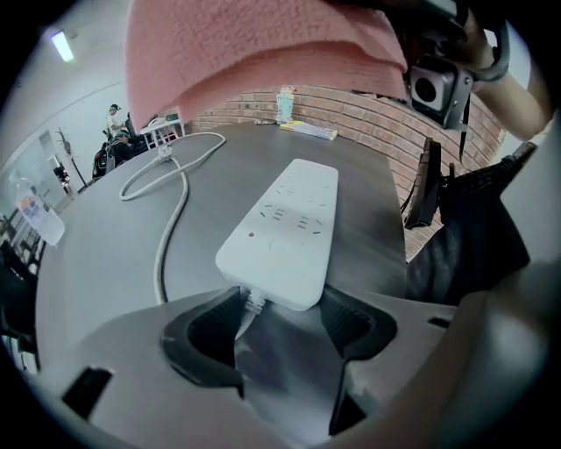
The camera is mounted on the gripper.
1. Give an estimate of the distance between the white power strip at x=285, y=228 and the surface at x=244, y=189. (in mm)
I'd say 119 mm.
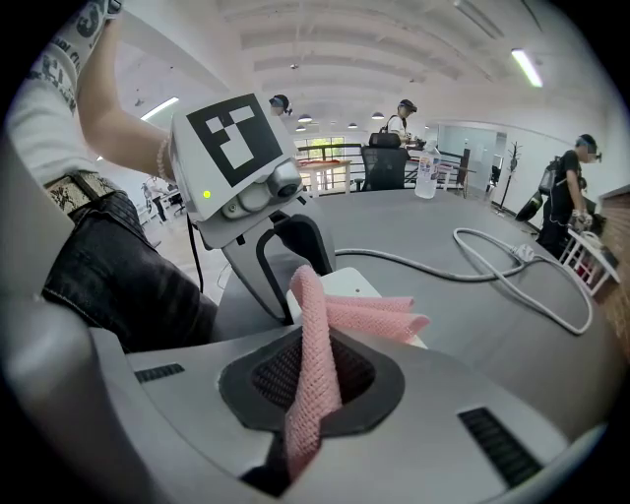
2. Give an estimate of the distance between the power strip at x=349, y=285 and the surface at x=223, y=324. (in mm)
I'd say 154 mm.
